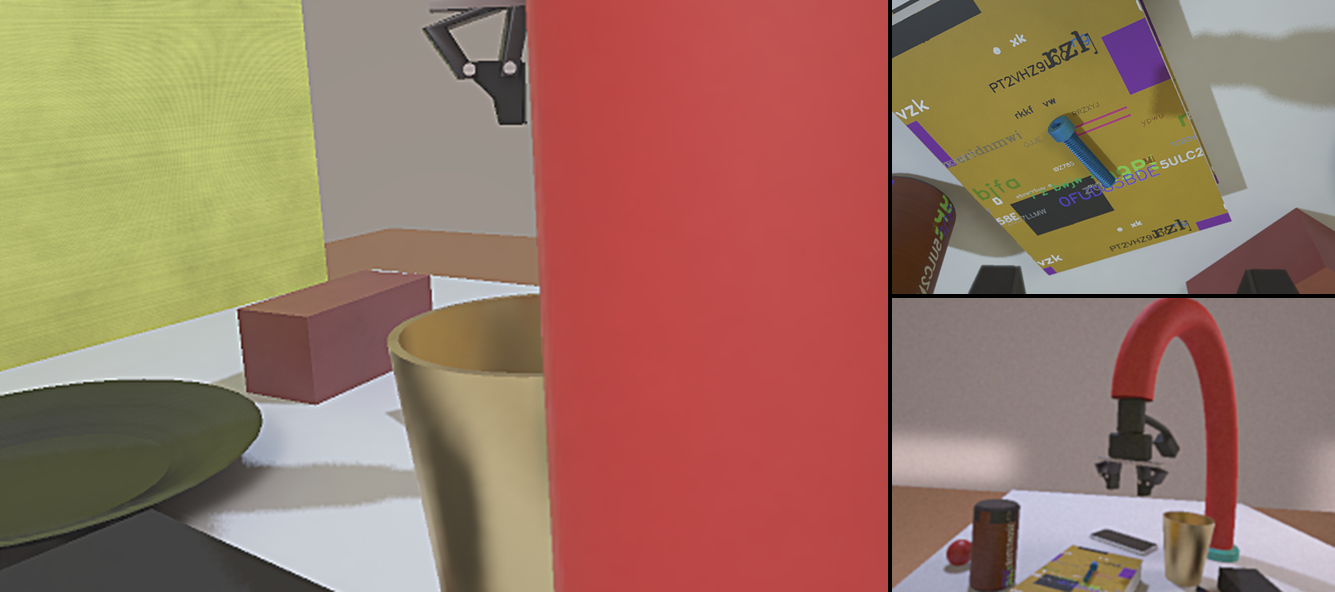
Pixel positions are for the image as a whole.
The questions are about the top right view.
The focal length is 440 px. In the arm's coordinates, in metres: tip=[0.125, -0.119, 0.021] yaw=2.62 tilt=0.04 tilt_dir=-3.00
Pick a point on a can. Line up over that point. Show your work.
Can: pixel (892, 239)
Where the gripper would land: (1110, 60)
Offset right in the image ≈ -0.124 m
Offset up in the image ≈ -0.106 m
Image right, in the arm's axes = (cos(yaw), sin(yaw)) = (cos(2.62), sin(2.62)) = (-0.867, 0.498)
Image up, in the arm's axes = (-sin(yaw), cos(yaw)) = (-0.498, -0.867)
Move = offset right × image right + offset up × image up = -0.124 × (-0.867, 0.498) + (-0.106) × (-0.498, -0.867) = (0.160, 0.030) m
Target = tip + move = (0.125, -0.119) + (0.160, 0.030) = (0.285, -0.089) m
Distance to move = √(0.160² + 0.030²) = 0.163 m
Lined up before moving (within 0.02 m)? 0.163 ≥ 0.02, so no
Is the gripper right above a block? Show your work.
Block: pixel (1289, 250)
Where the gripper would land: (1110, 60)
Offset right in the image ≈ 0.129 m
Offset up in the image ≈ -0.153 m
Image right, in the arm's axes = (cos(yaw), sin(yaw)) = (cos(2.62), sin(2.62)) = (-0.867, 0.498)
Image up, in the arm's axes = (-sin(yaw), cos(yaw)) = (-0.498, -0.867)
Move = offset right × image right + offset up × image up = 0.129 × (-0.867, 0.498) + (-0.153) × (-0.498, -0.867) = (-0.036, 0.197) m
Target = tip + move = (0.125, -0.119) + (-0.036, 0.197) = (0.089, 0.078) m
Distance to move = √((-0.036)² + 0.197²) = 0.200 m
Lined up (within 0.02 m)? 0.200 ≥ 0.02, so no
